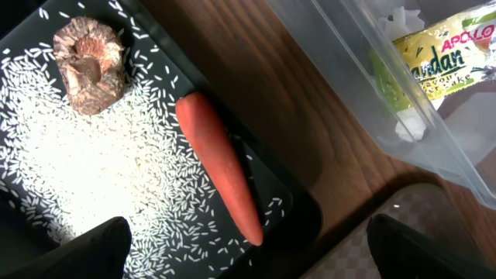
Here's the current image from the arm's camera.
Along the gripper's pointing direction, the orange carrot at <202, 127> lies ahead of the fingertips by 9.7 cm.
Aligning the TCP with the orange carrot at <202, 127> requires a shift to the left.
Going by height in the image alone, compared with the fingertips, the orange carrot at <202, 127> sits higher.
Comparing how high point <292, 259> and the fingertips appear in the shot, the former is lower.
